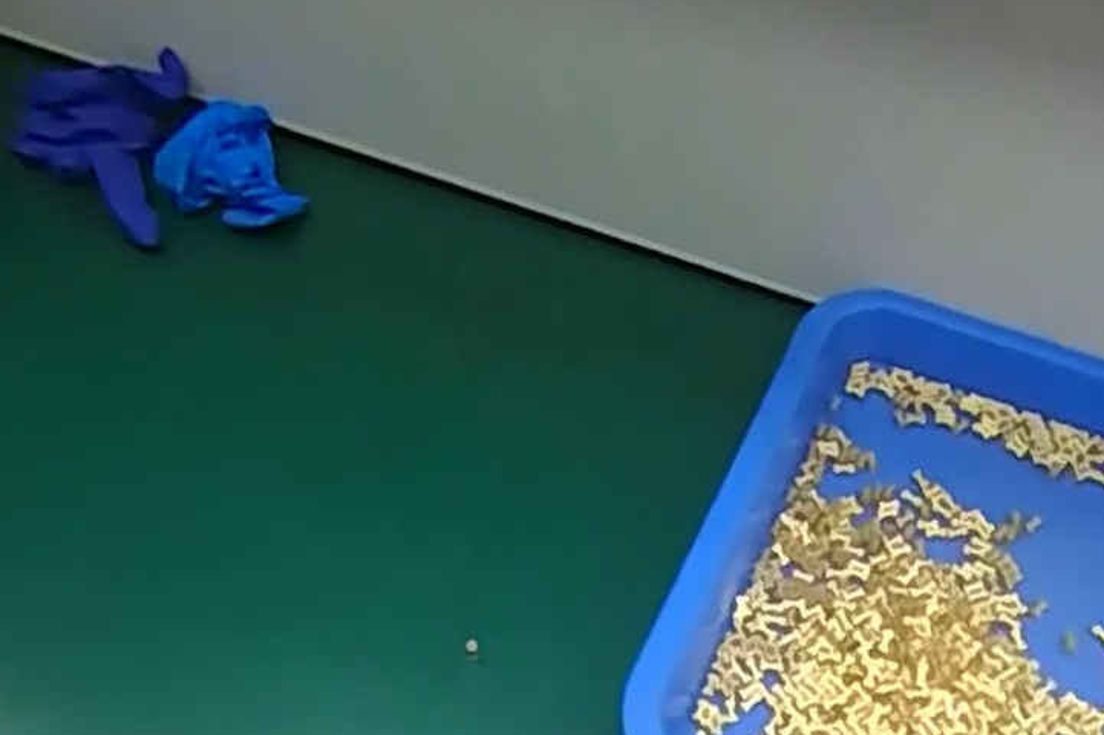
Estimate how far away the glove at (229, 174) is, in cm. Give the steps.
Edge pixels: (169, 198), (306, 198)
Actual size ≈ 7.5 cm
Apparent size = 306 - 169 = 137 px
Focal length ≈ 1180 px
Distance = focal length * actual size / apparent size = 1180 * 7.5 / 137 = 64.6 cm
